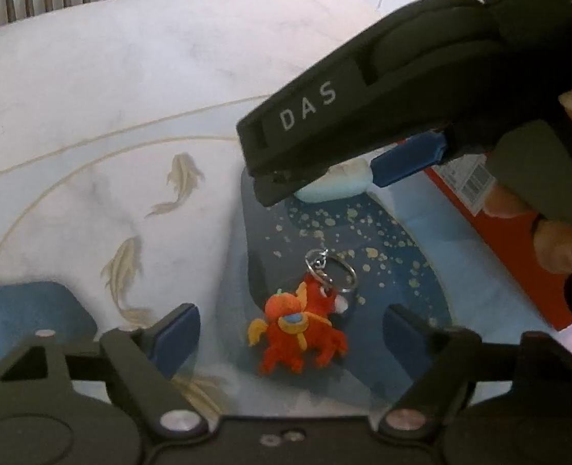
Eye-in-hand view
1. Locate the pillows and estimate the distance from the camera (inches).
Pillows not visible
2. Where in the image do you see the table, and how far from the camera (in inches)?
(97, 87), 10.3 in
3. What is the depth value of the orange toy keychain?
6.0 in
